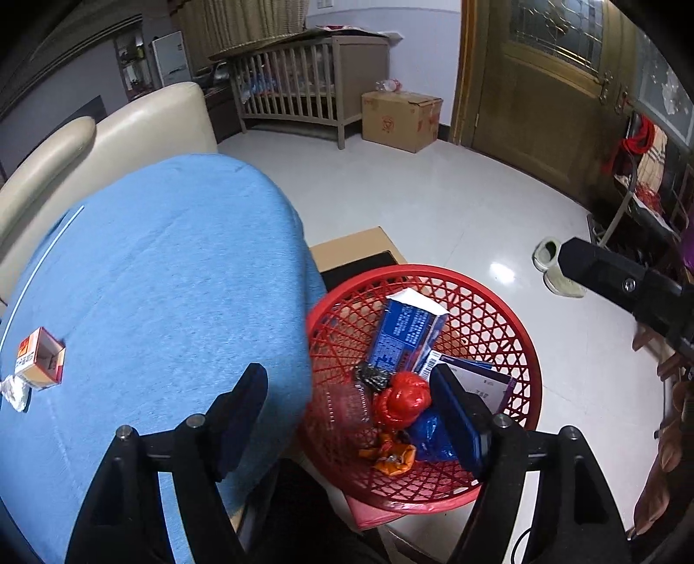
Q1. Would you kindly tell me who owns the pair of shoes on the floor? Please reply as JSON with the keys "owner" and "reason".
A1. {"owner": null, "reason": "I can't tell who owns the shoes from a photo."}

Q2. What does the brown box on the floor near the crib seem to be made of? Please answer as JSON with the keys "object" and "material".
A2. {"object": "brown box near the crib", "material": "cardboard"}

Q3. How far off is the blue cloth at pixel <165, 282> from whoever took this picture? Report lengths in cm.
A3. 22.3 centimetres

Q4. How far is the small dark crumpled scrap at pixel <371, 375> to the blue cloth at pixel <165, 282>? Report lengths in cm.
A4. 24.8 centimetres

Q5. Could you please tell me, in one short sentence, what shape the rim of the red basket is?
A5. The rim of the red basket is round.

Q6. How far back from the lens is the basket at pixel <516, 330>? Report lengths in cm.
A6. 23.4 centimetres

Q7. Need depth of the small dark crumpled scrap at pixel <371, 375> from the camera. Report lengths in cm.
A7. 30.0 centimetres

